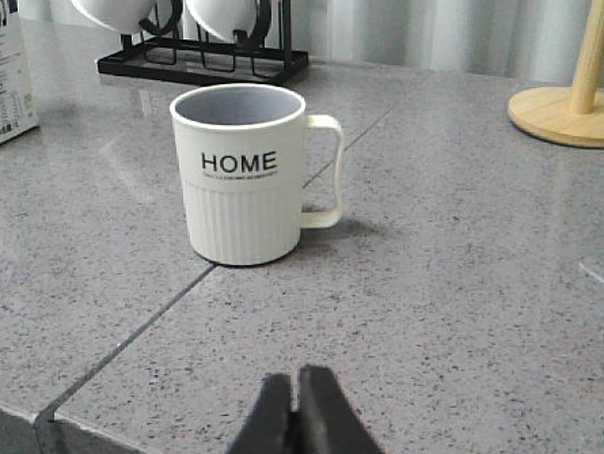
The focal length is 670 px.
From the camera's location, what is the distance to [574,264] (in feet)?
1.393

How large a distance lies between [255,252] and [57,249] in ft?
0.454

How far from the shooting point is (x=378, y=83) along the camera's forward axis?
75.5 cm

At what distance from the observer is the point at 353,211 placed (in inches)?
19.36

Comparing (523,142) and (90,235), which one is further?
(523,142)

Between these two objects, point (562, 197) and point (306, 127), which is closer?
point (306, 127)

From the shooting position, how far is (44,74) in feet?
2.649

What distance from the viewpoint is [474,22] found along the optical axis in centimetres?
76.7

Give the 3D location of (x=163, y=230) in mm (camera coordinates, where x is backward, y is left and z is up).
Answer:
(-472, 98, -2)

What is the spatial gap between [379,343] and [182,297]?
4.81 inches

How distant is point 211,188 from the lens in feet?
1.307

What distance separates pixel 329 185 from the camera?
1.742 feet

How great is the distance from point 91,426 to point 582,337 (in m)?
0.256

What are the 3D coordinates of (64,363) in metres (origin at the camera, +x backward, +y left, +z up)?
(-0.349, 0.124, -0.071)

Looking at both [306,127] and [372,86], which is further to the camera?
[372,86]

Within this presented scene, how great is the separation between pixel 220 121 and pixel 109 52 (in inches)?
20.28

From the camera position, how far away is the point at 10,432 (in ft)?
1.084

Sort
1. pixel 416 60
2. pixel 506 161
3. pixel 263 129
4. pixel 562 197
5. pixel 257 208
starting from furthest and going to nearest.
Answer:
pixel 416 60 → pixel 506 161 → pixel 562 197 → pixel 257 208 → pixel 263 129

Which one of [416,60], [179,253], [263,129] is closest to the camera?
[263,129]

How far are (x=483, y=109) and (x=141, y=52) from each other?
1.446 ft

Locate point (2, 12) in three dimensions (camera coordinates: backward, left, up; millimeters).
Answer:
(-571, 253, 180)

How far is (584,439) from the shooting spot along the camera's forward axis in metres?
0.300

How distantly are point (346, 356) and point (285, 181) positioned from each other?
11.6cm
